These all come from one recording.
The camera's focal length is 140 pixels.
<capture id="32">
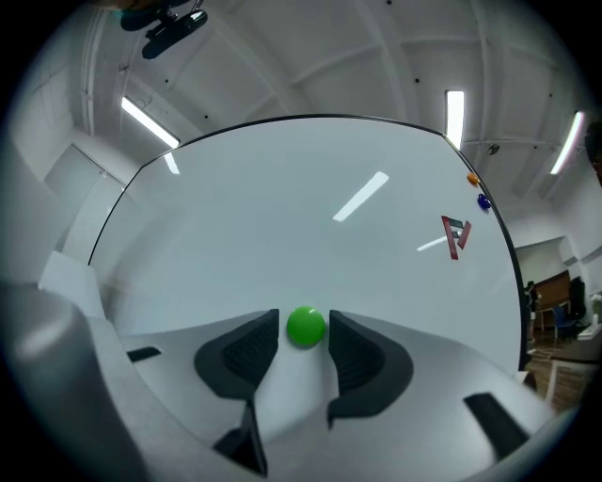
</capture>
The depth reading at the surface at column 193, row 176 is 0.23 m.
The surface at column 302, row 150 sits 0.22 m from the camera.
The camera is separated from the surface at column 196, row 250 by 0.15 m.
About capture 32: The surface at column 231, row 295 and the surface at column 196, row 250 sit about 0.08 m from each other.
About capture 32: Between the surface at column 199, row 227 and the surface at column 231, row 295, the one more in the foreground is the surface at column 231, row 295.
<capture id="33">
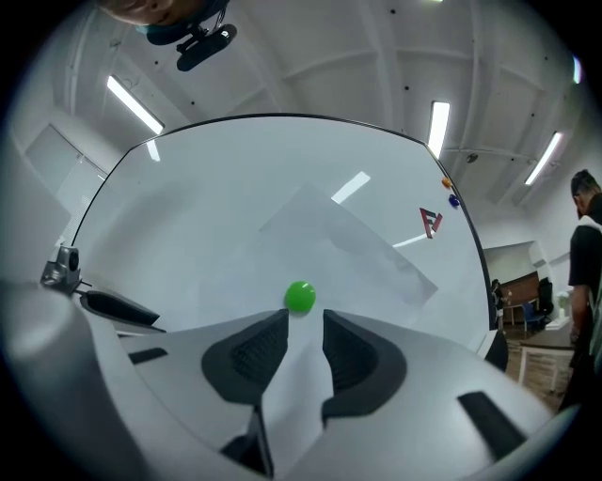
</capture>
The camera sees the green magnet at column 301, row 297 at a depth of 0.14 m.
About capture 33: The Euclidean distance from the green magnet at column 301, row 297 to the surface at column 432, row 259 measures 0.20 m.
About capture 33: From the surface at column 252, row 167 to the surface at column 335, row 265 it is 0.21 m.
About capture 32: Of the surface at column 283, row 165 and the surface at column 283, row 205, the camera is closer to the surface at column 283, row 205.
